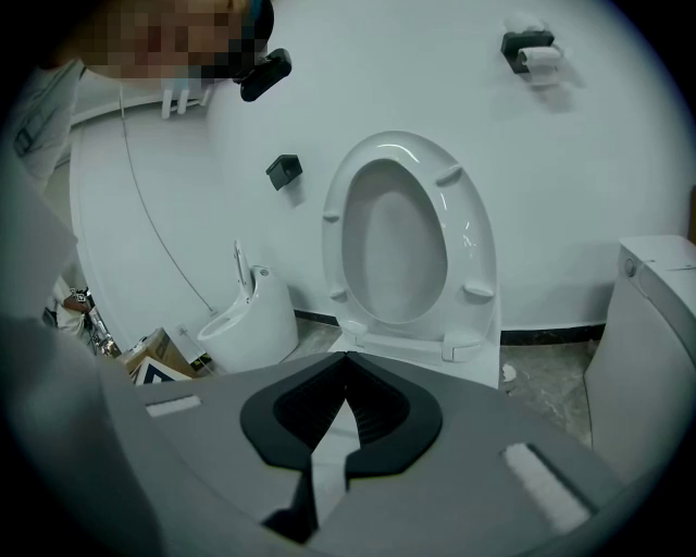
How far is point (364,189) from where the picture was taken (m)?

0.333 m.

which of point (337,335) and point (461,260) does the camera see from farther away

Point (337,335).

Report the point-to-point distance between point (327,343) and point (345,345). [m]

0.699 m.

Which one is deeper in the image, point (246,325) or point (345,345)?

Point (246,325).

how far away is point (327,343) from the camera in this shot
[m]

1.044 m.

Estimate depth: point (239,273). [m]

1.046 m.

